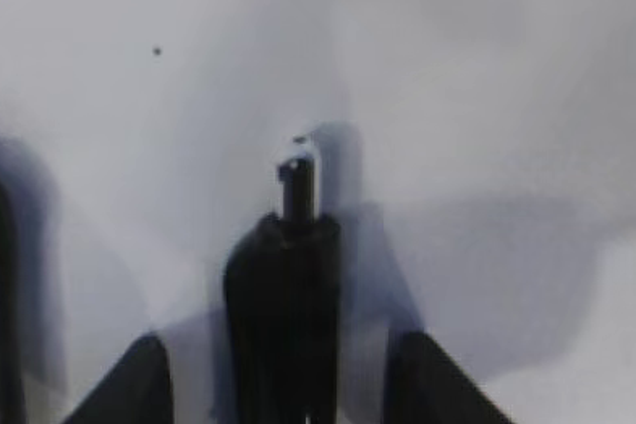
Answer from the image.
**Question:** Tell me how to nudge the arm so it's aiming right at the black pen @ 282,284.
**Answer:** Right 0.0 in / up 0.7 in

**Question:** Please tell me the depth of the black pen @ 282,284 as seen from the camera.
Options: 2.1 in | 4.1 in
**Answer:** 4.1 in

